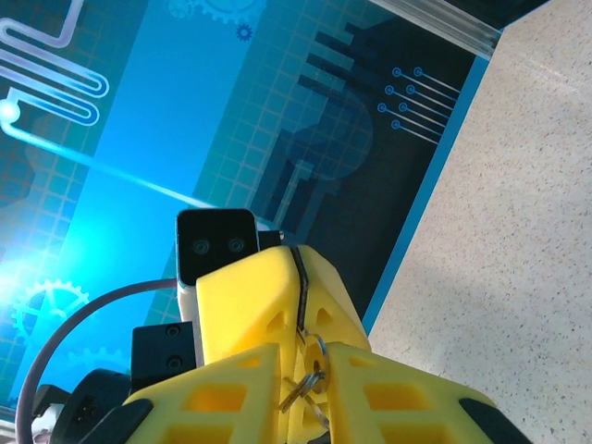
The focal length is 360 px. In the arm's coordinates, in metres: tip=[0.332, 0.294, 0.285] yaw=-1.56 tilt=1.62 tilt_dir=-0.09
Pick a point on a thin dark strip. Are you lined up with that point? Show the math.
Thin dark strip: pixel (303, 283)
Where the gripper would land, going straight down: (302, 360)
Offset right in the picture ≈ 0.016 m
Offset up in the picture ≈ 0.009 m
Picture right, in the arm's axes = (cos(yaw), sin(yaw)) = (cos(-1.56), sin(-1.56)) = (0.011, -1.000)
Picture up, in the arm's axes = (-sin(yaw), cos(yaw)) = (1.000, 0.011)
Move = offset right × picture right + offset up × picture up = 0.016 × (0.011, -1.000) + 0.009 × (1.000, 0.011) = (0.009, -0.016) m
Goal = tip + move = (0.332, 0.294) + (0.009, -0.016) = (0.341, 0.278) m
Distance to move = √(0.009² + (-0.016)²) = 0.018 m
Lined up (within 0.02 m)? 0.018 < 0.02, so yes
